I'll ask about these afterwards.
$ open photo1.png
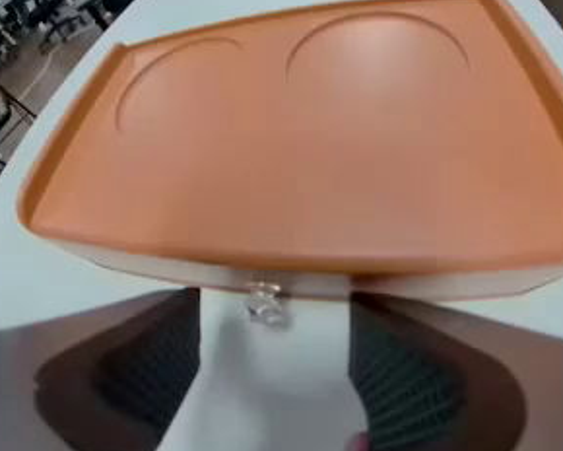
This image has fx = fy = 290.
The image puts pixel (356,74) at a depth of 4.2 in.
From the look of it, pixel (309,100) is 4.3 in from the camera.
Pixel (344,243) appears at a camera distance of 3.7 in.
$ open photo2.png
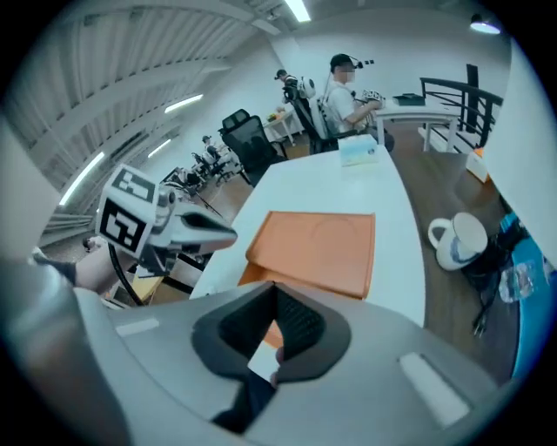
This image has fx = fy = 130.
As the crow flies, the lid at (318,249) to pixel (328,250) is 0.7 in.
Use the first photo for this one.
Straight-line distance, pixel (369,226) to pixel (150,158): 3.6 in.
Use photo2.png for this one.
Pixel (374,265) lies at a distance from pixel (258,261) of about 9.3 in.
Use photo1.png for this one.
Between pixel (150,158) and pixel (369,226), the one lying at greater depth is pixel (150,158).
